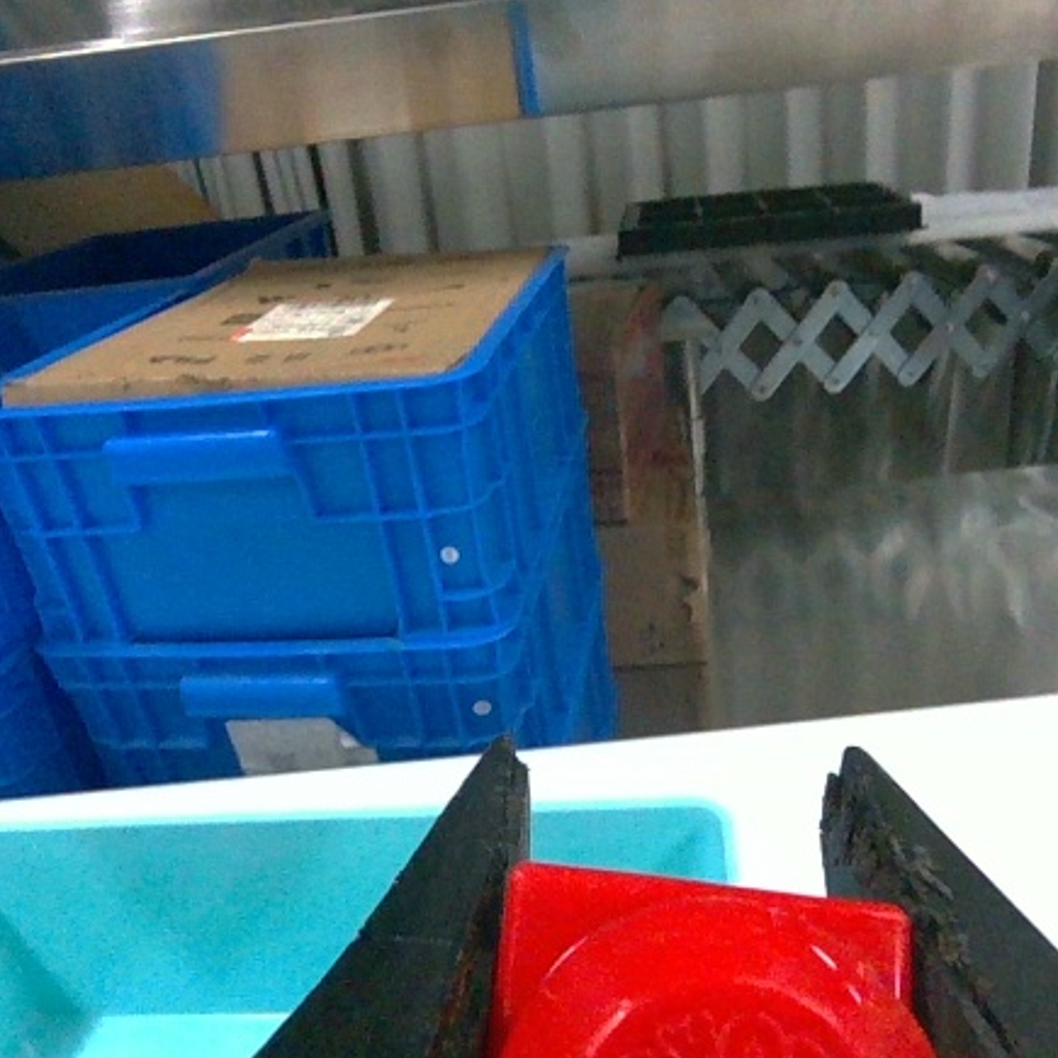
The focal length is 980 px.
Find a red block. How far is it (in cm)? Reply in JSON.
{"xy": [704, 1017], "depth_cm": 6.5}
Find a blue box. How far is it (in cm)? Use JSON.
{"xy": [81, 930], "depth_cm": 39.5}
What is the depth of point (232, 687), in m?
0.598
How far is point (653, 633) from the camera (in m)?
1.065
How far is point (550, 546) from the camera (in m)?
0.720
